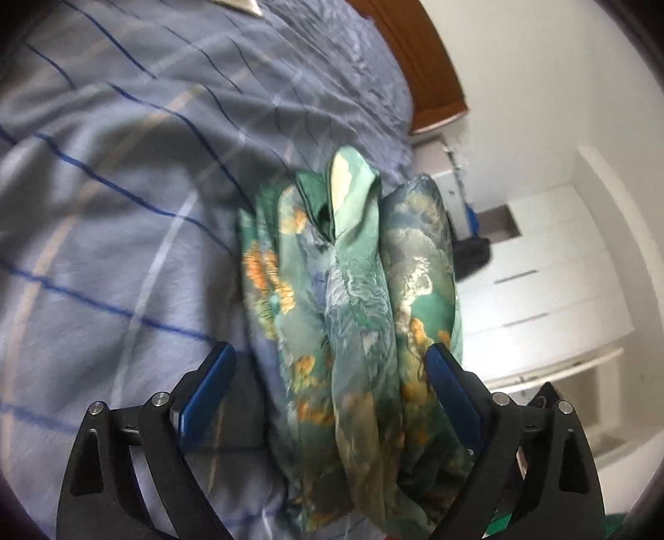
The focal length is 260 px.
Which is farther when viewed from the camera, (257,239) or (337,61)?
(337,61)

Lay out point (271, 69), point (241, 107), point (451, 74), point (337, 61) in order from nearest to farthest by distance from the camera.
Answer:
point (241, 107) < point (271, 69) < point (337, 61) < point (451, 74)

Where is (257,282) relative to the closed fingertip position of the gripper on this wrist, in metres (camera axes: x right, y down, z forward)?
(-0.038, -0.031, 0.003)

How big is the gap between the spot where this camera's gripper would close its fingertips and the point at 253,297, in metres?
0.046

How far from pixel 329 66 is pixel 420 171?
143.2 cm

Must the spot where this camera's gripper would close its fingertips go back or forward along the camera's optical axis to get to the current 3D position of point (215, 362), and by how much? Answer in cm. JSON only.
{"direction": "back", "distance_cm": 4.2}

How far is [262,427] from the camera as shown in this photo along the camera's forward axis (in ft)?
0.388

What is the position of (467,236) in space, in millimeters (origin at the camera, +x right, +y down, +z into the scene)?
(1292, -360, 2152)

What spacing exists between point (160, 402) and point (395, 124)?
4.645ft

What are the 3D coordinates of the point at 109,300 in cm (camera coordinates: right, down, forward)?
(-9.0, 1.1, 7.5)

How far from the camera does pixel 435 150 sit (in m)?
1.723

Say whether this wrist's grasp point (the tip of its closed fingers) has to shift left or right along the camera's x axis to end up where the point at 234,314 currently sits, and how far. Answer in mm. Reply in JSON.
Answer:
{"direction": "left", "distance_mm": 52}

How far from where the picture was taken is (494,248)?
7.335 feet

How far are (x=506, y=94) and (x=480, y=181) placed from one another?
100.3 cm

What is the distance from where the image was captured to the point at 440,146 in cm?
171.5

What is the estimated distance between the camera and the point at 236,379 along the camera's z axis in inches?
4.63

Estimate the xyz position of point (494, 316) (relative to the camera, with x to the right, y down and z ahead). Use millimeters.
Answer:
(1525, 383, 2002)

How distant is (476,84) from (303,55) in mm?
1753

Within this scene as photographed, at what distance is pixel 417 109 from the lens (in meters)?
1.446

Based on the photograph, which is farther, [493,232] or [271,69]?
[493,232]

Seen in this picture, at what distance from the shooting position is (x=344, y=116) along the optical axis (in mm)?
423

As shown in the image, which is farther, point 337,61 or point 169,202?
point 337,61

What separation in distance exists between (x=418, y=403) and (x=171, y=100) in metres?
0.214

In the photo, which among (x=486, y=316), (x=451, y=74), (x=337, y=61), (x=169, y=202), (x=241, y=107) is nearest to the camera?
(x=169, y=202)

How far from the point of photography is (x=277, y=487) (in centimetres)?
10.9

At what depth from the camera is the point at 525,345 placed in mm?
1707

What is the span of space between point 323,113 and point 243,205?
0.228 m
